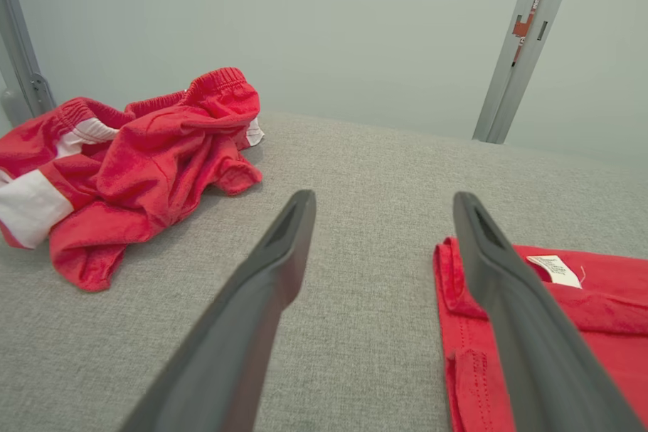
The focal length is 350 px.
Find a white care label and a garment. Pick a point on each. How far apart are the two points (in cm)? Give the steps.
White care label: at (552, 263), depth: about 24.3 cm
Garment: at (99, 172), depth: about 21.7 cm
Offset in the image plane: about 30.8 cm
Depth offset = 24.3 - 21.7 = 2.6 cm
Distance = sqrt(offset in the image plane^2 + depth offset^2) = sqrt(30.8^2 + 2.6^2) = 30.9 cm
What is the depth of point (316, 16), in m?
0.656
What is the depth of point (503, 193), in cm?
34.3
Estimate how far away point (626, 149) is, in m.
0.772
